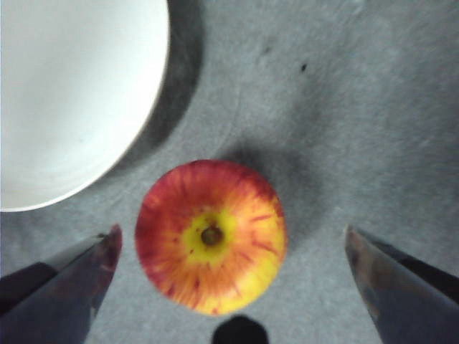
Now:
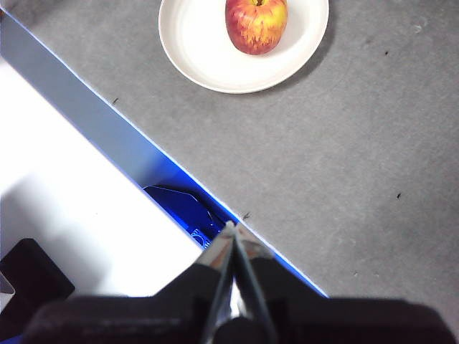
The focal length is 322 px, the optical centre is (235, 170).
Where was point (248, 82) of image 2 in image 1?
[65, 170]
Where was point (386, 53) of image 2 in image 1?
[303, 68]
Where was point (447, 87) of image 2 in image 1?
[431, 120]
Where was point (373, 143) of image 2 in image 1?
[303, 256]
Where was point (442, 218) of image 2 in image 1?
out of view
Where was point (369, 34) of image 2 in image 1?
[266, 33]
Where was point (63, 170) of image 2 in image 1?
out of view
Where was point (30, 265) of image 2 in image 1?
out of view
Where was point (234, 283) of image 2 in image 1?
moved
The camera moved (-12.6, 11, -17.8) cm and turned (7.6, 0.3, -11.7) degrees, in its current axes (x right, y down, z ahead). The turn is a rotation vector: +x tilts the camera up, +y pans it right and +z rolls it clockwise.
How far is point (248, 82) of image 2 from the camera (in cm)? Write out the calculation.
Match in image 1: (65, 170)
Lens distortion: small
Without the rotation = (65, 170) rotated by (-7.6, -0.3, 11.7) degrees = (62, 178)
Shift in x = 62 - 248 = -186 px
Pixels from centre = 62 - 235 = -173 px
Depth = (focal length * move right - pixels from centre * move ahead) / shift = (322 * (-12.6) - (-173) * (-17.8)) / (-186) = (-4057.2 - 3079.4) / (-186) = -7136.6 / (-186) = 38.4 cm
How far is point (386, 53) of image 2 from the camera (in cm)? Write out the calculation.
Match in image 1: (303, 68)
Lens distortion: small
Without the rotation = (303, 68) rotated by (-7.6, -0.3, 11.7) degrees = (314, 128)
Shift in y = 128 - 53 = 75 px
Pixels from centre = 128 - 170 = -42 px
Depth = (focal length * move down - pixels from centre * move ahead) / shift = (322 * 11 - (-42) * (-17.8)) / 75 = (3542 - 747.6) / 75 = 2794.4 / 75 = 37.3 cm
